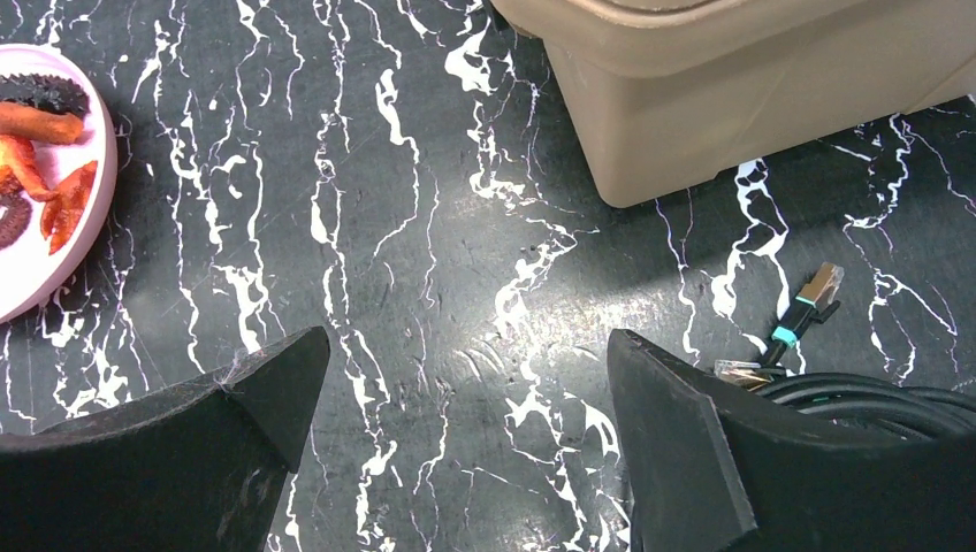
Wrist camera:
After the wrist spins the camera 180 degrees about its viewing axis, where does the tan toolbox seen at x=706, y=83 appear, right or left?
left
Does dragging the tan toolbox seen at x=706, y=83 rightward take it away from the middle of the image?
yes
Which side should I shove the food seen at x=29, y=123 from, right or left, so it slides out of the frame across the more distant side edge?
left
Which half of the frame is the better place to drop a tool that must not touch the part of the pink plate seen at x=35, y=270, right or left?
right
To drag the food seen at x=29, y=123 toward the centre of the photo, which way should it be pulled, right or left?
right
